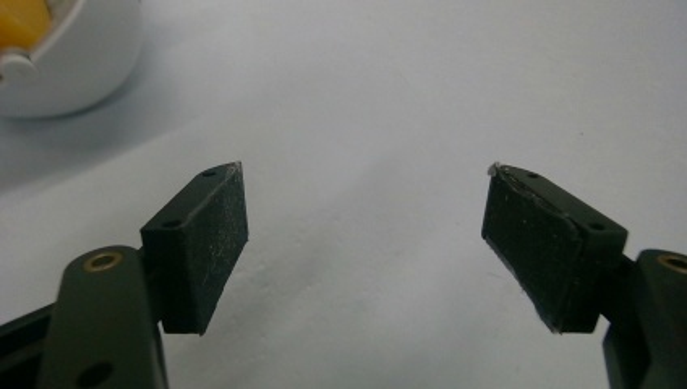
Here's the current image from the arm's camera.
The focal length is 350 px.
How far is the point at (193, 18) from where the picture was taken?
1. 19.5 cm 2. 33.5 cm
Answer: 1
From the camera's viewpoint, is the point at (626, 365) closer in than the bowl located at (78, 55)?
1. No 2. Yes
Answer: 2
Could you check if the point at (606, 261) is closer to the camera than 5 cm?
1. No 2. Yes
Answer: 1
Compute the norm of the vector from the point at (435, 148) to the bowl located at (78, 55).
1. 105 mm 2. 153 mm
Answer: 2
